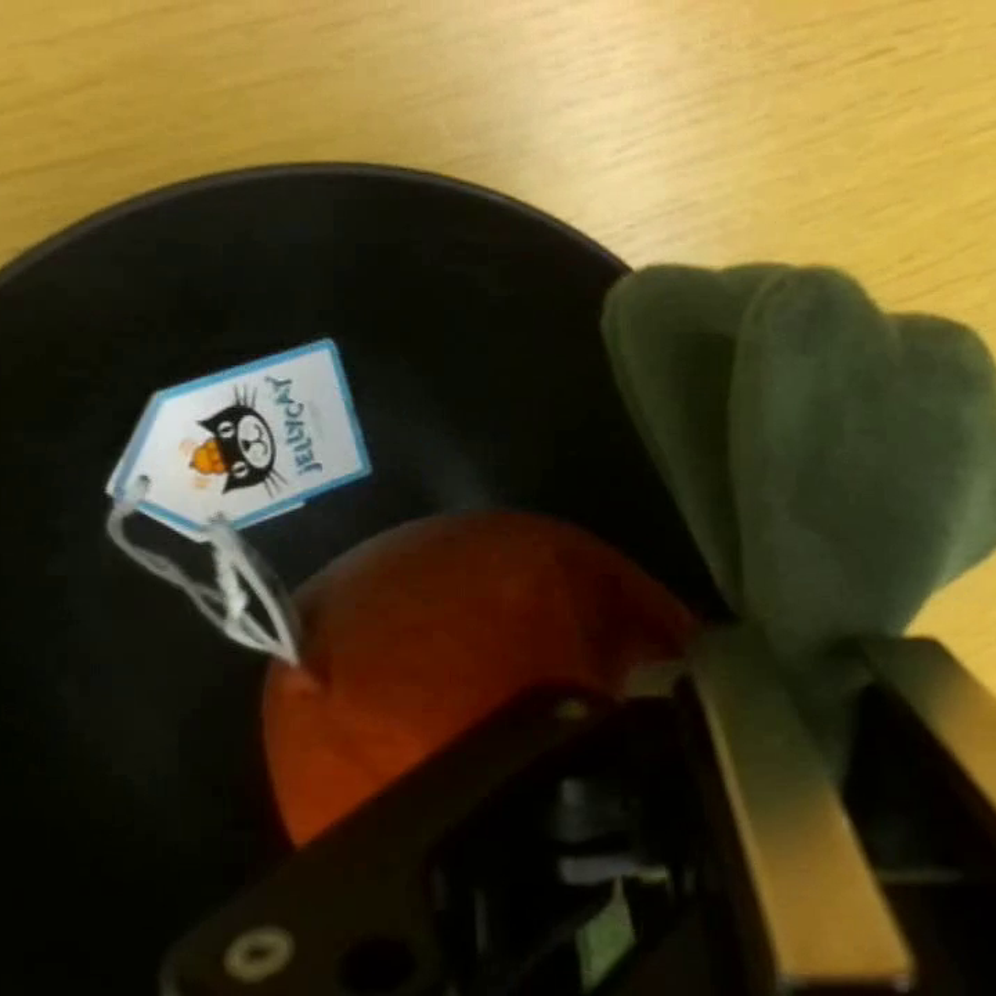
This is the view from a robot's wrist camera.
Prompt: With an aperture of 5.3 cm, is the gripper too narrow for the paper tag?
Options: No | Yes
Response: No

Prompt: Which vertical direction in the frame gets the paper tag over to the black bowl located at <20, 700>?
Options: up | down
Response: down

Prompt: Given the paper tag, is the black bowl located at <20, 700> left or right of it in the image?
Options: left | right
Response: left

